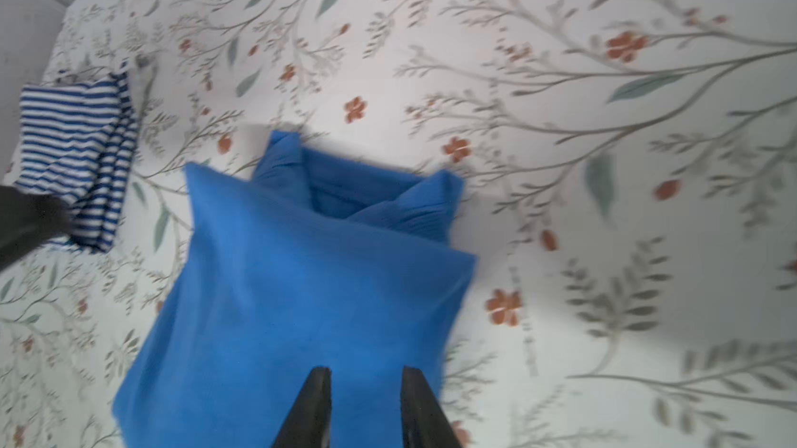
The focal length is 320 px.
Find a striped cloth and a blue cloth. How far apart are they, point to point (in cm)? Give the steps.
Striped cloth: at (79, 121), depth ~ 32.1 cm
Blue cloth: at (323, 274), depth ~ 14.0 cm
Difference in the image plane ~ 29.1 cm
Depth difference = 32.1 - 14.0 = 18.1 cm
Straight-line distance = sqrt(difference in the image plane**2 + depth difference**2) = sqrt(29.1**2 + 18.1**2) = 34.3 cm
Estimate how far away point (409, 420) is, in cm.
8.0
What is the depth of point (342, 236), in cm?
14.7
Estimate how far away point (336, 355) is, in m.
0.138
